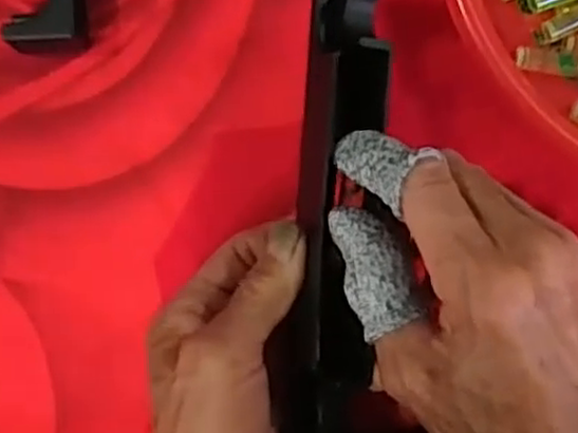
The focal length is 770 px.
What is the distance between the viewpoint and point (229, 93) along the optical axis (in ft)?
1.121

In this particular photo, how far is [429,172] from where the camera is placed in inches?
9.46

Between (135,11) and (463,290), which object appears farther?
(135,11)

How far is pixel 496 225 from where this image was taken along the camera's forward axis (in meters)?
0.239

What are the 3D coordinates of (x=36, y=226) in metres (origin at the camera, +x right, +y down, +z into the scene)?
(-0.111, 0.004, 0.347)

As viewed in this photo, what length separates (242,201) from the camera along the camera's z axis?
13.22 inches

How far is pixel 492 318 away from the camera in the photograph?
0.724ft

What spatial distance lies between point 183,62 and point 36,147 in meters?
0.075

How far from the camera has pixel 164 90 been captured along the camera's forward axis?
34.6cm

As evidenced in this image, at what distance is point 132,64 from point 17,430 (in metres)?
0.168

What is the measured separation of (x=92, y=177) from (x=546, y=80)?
0.204 m

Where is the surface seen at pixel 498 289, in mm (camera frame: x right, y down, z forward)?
(61, 21, 220)

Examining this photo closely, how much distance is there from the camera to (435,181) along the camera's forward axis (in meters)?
0.239

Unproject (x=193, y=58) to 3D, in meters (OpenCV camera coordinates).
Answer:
(-0.042, -0.071, 0.346)

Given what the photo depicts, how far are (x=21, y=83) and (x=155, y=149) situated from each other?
0.066 meters

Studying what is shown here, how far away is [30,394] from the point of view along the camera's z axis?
0.345 m

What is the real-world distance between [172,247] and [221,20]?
0.103m

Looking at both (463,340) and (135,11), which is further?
(135,11)

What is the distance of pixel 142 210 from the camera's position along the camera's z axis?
343mm

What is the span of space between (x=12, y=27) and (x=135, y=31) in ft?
0.168

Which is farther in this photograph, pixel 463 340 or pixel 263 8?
pixel 263 8
